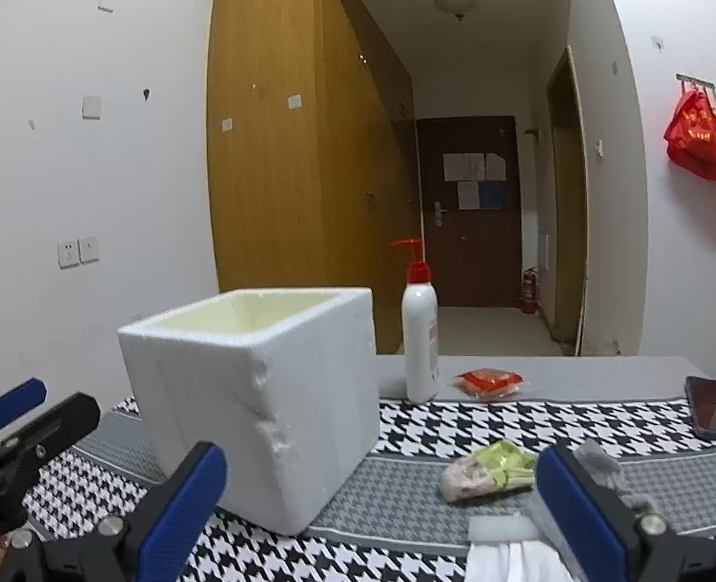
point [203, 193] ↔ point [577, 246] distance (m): 2.48
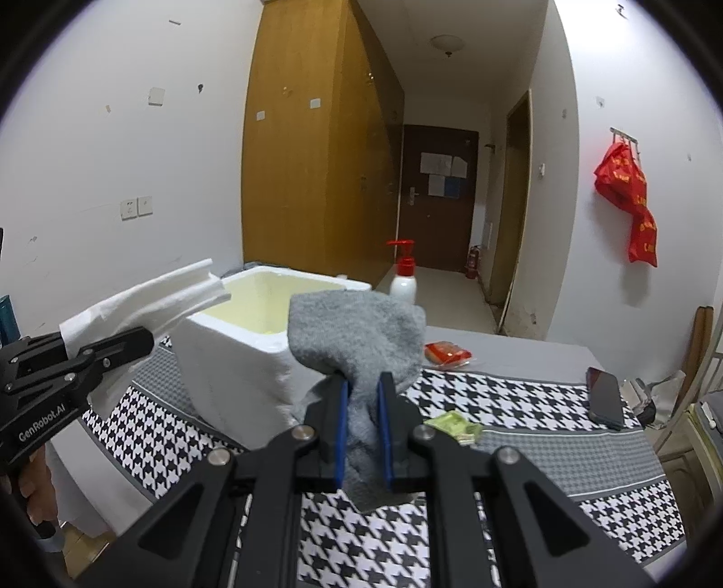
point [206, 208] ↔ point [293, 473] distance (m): 1.57
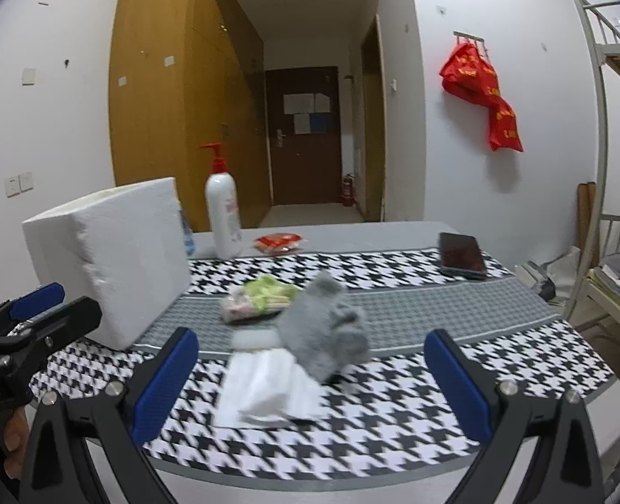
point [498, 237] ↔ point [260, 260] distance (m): 1.52
